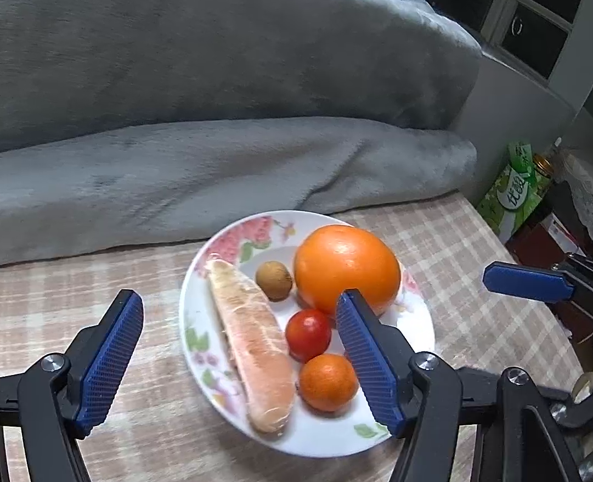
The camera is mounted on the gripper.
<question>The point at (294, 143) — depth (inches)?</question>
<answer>10.8</answer>
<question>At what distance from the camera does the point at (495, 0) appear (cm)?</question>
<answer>126.7</answer>
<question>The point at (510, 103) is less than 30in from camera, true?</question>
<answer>yes</answer>
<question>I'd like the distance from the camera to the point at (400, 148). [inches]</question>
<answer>13.4</answer>
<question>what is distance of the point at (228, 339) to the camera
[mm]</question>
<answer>186</answer>
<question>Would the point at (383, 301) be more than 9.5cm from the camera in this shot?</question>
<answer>yes</answer>
